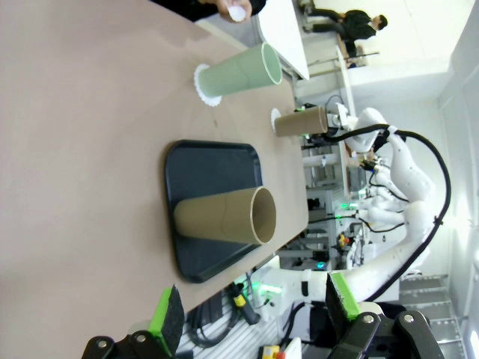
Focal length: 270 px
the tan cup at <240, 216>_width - 7 centimetres
